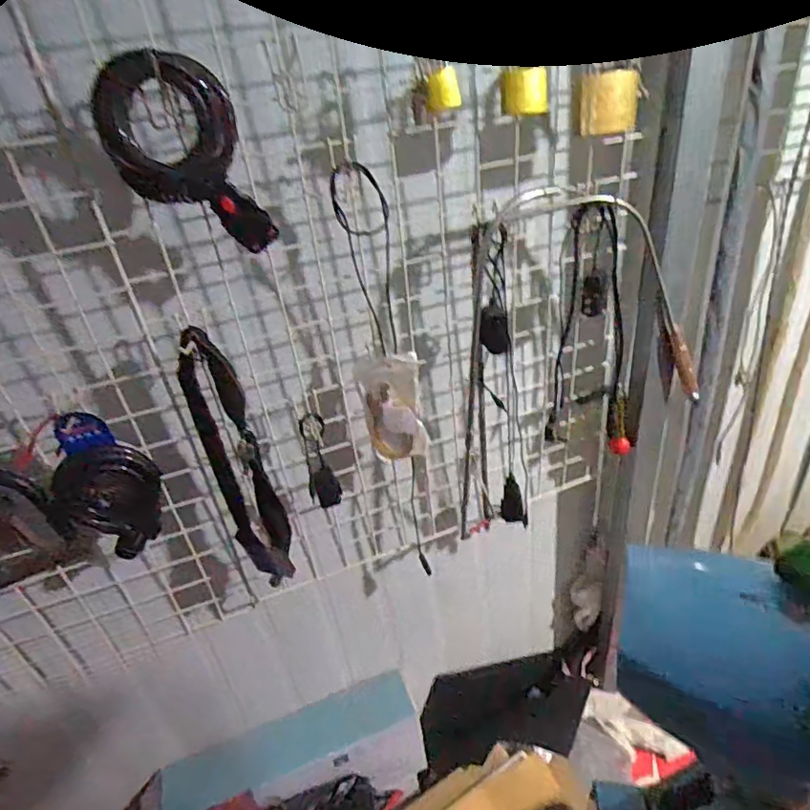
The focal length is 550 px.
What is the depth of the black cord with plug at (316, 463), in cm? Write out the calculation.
Edge pixels: (304, 415), (330, 508)
Real size ≈ 12.7 cm
Apparent size = √((330 − 304)² + (508 − 415)²) = 97 px
Distance from the camera = focal length × real size / apparent size = 550 × 12.7 / 97 = 72.0 cm
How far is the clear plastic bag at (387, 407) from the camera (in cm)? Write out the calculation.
Edge pixels: (385, 355), (399, 460)
Real size ≈ 13.5 cm
Apparent size = √((399 − 385)² + (460 − 355)²) = 106 px
Distance from the camera = focal length × real size / apparent size = 550 × 13.5 / 106 = 70.0 cm
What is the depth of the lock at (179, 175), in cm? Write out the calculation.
Edge pixels: (176, 52), (249, 252)
Real size ≈ 18.5 cm
Apparent size = √((249 − 176)² + (252 − 52)²) = 213 px
Distance from the camera = focal length × real size / apparent size = 550 × 18.5 / 213 = 47.8 cm
